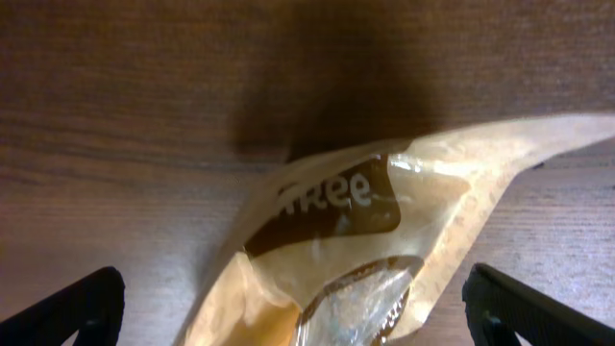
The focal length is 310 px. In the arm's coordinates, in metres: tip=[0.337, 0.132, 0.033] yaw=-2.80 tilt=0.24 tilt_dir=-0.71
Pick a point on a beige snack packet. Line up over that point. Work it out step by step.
Beige snack packet: at (359, 222)
Going straight down, the gripper lands at: (305, 284)
Error right in the picture ~ 0.015 m
Error up in the picture ~ 0.022 m
Picture right, in the arm's axes = (cos(yaw), sin(yaw)) = (cos(-2.80), sin(-2.80)) = (-0.942, -0.335)
Picture up, in the arm's axes = (-sin(yaw), cos(yaw)) = (0.335, -0.942)
Move = error right * picture right + error up * picture up = 0.015 * (-0.942, -0.335) + 0.022 * (0.335, -0.942) = (-0.007, -0.026) m
New position = tip + move = (0.337, 0.132) + (-0.007, -0.026) = (0.330, 0.106) m
Length of the move = sqrt((-0.007)**2 + (-0.026)**2) = 0.027 m
Already lined up (within 0.02 m)? 0.027 >= 0.02, so no
